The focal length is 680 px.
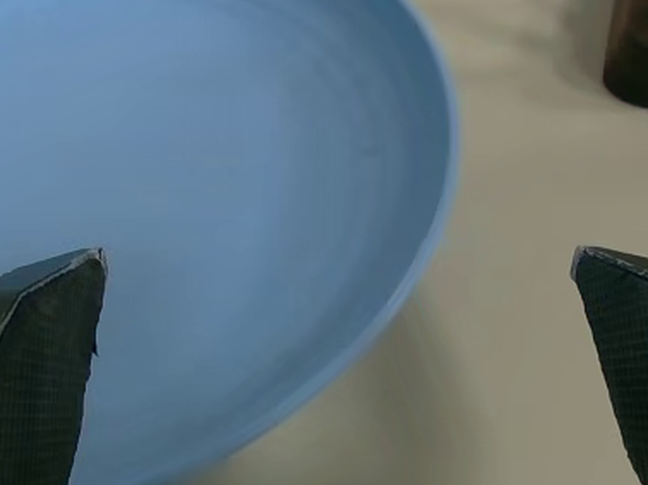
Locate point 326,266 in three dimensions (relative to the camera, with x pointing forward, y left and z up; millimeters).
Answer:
(149, 0, -5)

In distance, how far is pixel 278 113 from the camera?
0.185 metres

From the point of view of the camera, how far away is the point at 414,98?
0.169 meters

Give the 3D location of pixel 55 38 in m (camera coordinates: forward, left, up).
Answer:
(0.206, 0.085, 0.065)

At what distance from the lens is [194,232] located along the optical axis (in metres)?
0.160

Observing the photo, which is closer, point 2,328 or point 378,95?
point 2,328

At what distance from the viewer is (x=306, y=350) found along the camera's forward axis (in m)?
0.134

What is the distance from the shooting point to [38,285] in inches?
3.06

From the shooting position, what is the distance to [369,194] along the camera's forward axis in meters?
0.160

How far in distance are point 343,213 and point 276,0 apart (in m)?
0.086

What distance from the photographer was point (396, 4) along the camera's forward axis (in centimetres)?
17.9

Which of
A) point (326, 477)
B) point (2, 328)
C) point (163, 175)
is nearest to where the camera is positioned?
point (2, 328)

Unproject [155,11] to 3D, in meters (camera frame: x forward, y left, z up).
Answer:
(0.212, 0.054, 0.075)

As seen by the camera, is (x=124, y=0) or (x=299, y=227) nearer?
(x=299, y=227)

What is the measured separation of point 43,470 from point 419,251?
8.0 centimetres

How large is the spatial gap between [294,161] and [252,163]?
0.42 inches

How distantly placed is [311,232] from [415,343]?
0.034m

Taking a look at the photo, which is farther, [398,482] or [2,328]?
[398,482]

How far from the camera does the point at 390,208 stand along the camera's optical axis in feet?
0.507

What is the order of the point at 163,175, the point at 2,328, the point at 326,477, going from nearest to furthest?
the point at 2,328
the point at 326,477
the point at 163,175

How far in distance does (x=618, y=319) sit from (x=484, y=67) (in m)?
0.134

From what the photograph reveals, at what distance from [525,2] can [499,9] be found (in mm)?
11

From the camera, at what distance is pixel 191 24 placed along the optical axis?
208 mm
